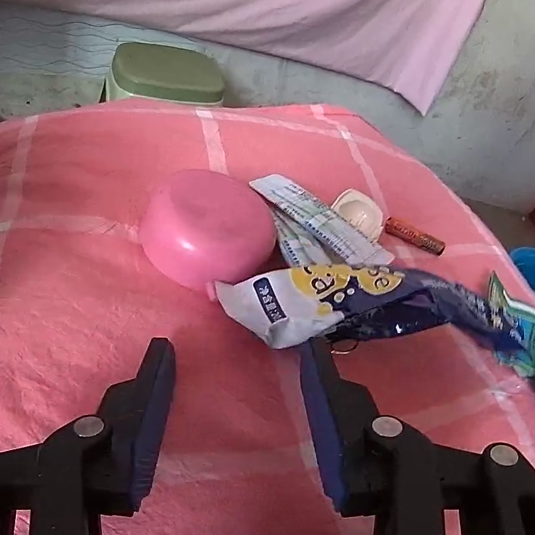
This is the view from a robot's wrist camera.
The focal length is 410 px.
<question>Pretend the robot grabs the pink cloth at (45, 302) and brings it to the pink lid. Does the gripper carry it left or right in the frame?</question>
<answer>right</answer>
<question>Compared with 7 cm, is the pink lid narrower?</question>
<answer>yep</answer>
